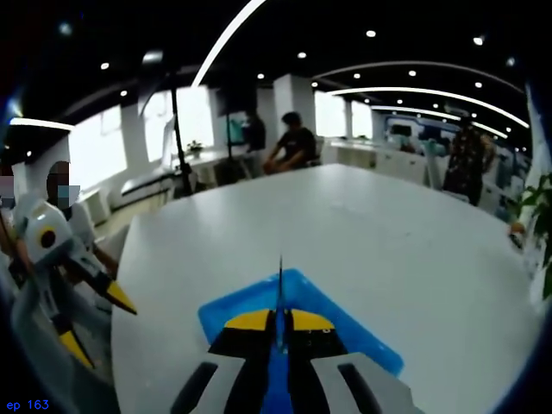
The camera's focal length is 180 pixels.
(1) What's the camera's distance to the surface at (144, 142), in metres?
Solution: Somewhere near 2.96 m.
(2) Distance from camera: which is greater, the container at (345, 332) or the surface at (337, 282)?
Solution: That's the surface at (337, 282).
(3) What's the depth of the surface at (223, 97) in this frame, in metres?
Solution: The surface at (223, 97) sits about 1.52 m away.
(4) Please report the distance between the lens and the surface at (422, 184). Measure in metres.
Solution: Maybe 1.84 m.
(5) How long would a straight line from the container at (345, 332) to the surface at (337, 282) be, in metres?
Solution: Around 0.11 m.
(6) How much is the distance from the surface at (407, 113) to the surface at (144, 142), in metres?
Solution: Somewhere around 7.22 m.
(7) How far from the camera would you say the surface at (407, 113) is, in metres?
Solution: It's 3.89 m away.
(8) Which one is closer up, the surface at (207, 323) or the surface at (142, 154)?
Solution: The closer one is the surface at (207, 323).
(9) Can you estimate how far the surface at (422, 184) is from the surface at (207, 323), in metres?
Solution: The distance is about 2.67 m.
